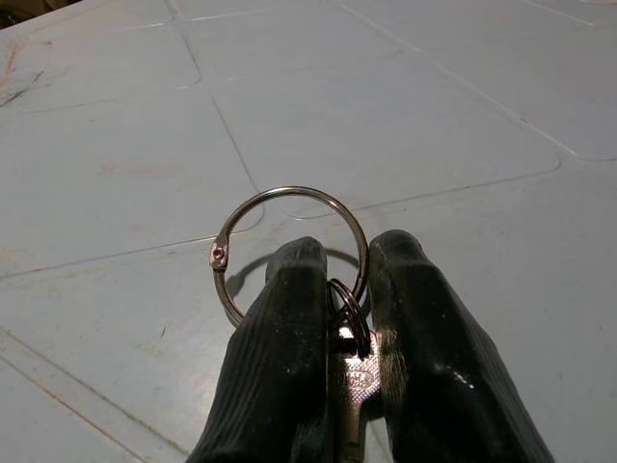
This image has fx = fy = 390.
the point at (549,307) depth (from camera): 9.8cm
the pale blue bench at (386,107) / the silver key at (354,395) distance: 12.9cm
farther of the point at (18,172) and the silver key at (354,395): The point at (18,172)
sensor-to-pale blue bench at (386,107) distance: 17.3cm
